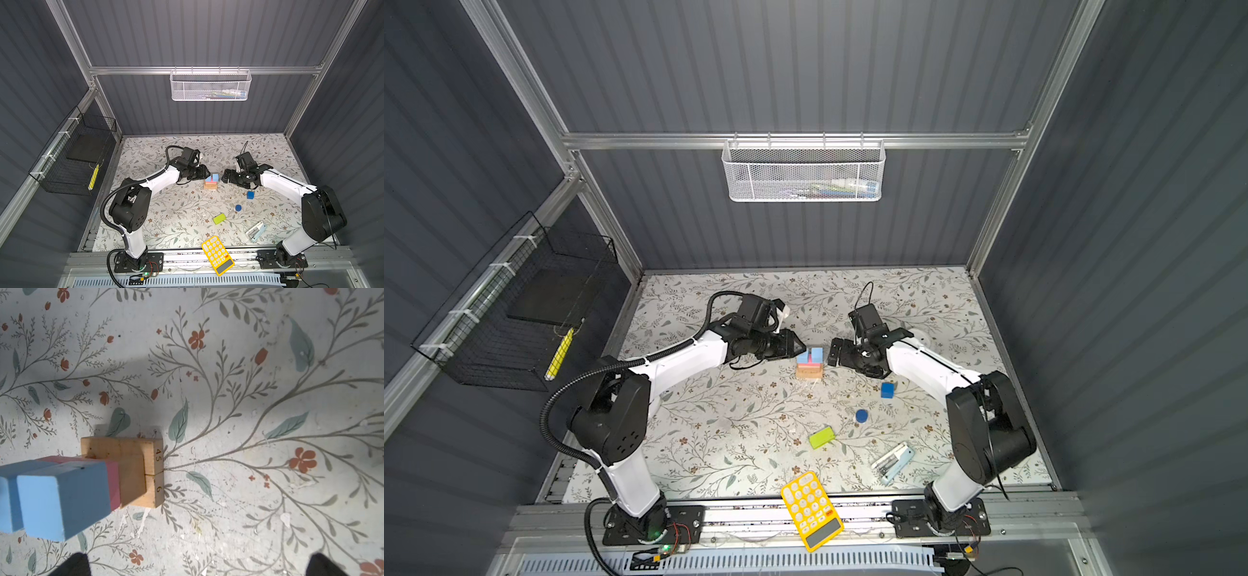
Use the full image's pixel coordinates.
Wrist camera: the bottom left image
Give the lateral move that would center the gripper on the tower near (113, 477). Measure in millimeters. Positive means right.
-52

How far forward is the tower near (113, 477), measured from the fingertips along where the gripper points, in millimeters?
53

